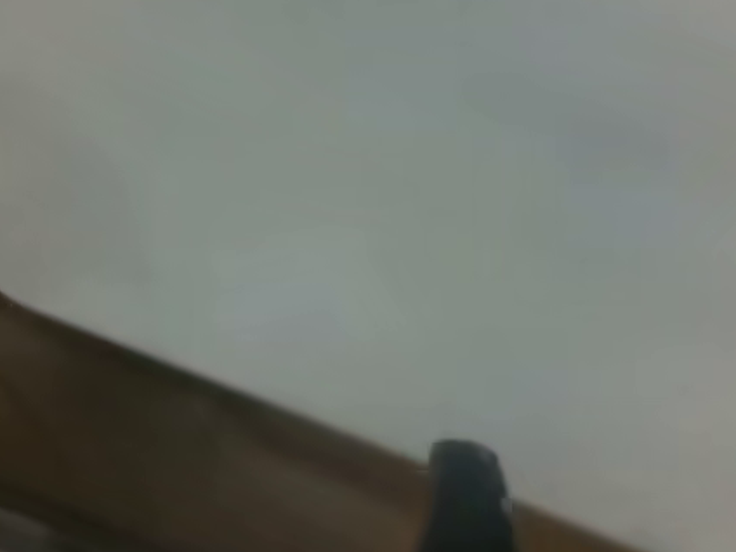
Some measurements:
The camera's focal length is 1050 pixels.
Give me the range from the camera to the spot at pixel (x=728, y=132). I need it in mm. Just the number. Answer: 427
How much distance separates the camera from the spot at pixel (x=313, y=240)? I need it in mm. Just the number. Answer: 436
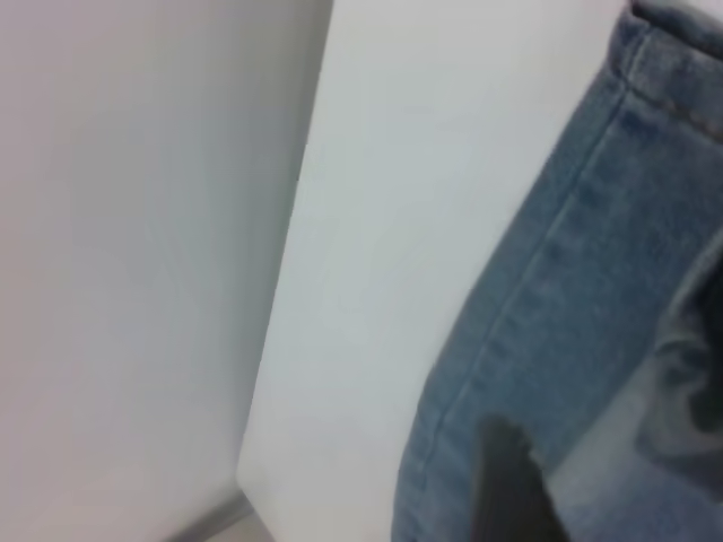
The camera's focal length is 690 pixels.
Give me the range from the camera to the spot at pixel (x=520, y=497). I need it in mm. Just the number. Answer: 95
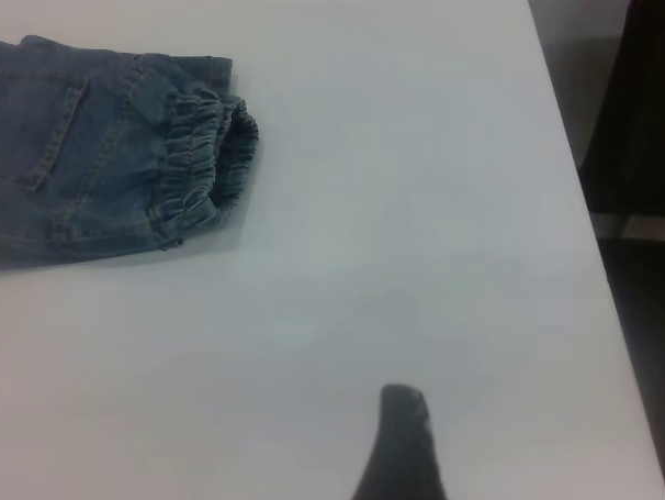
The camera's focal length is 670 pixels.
Give me the range from the camera to the spot at pixel (x=137, y=291). I need it in mm. Just the number. Answer: 459
